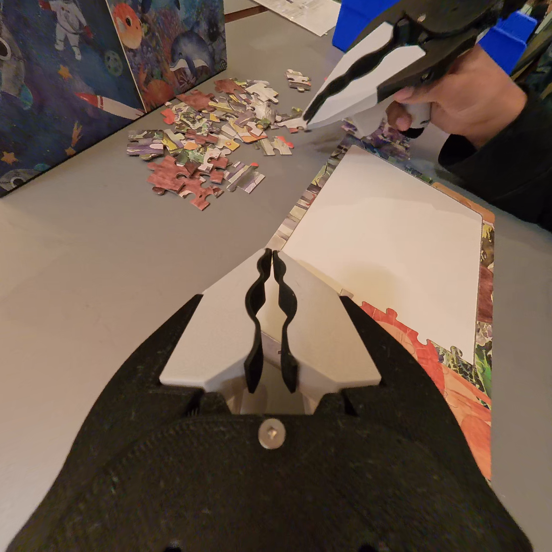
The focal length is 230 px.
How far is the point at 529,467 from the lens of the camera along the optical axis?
0.164 metres

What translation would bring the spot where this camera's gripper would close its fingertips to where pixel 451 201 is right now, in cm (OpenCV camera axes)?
(21.8, -7.8, 13.5)

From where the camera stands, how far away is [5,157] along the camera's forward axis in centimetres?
16.1

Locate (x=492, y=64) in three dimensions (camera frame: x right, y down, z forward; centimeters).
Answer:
(19.2, -18.7, 20.5)

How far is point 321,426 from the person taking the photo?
0.171 ft

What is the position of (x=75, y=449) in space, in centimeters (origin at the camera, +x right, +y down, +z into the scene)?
(-4.4, 3.8, 5.1)

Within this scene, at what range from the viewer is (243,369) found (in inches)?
2.72

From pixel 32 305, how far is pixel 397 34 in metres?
0.359

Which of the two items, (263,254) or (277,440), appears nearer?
(277,440)

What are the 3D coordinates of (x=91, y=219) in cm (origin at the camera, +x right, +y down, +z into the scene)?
(-14.1, -4.3, 17.7)

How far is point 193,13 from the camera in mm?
238

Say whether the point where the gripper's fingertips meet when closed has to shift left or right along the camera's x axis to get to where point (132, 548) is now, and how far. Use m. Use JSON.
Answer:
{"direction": "left", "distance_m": 0.023}

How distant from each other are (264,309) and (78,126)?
21.6 cm

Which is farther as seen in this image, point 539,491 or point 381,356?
point 539,491

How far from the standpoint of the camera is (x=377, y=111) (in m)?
0.229

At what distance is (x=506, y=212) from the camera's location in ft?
0.994

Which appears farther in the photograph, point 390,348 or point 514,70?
point 514,70

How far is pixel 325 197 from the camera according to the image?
0.245 m

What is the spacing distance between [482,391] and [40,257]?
13.37 inches

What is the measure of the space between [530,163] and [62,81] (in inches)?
17.35

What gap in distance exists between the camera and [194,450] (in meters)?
0.048

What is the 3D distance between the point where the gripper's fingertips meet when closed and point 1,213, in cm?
19.8

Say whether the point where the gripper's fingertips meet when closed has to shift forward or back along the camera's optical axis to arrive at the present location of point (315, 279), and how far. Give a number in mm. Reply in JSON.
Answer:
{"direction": "back", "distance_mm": 43}

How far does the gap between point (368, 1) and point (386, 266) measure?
0.438m

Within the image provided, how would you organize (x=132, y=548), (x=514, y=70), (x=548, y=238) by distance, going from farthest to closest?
1. (x=514, y=70)
2. (x=548, y=238)
3. (x=132, y=548)

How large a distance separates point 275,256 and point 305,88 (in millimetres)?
330

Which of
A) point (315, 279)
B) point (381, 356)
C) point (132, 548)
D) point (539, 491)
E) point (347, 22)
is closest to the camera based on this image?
point (132, 548)
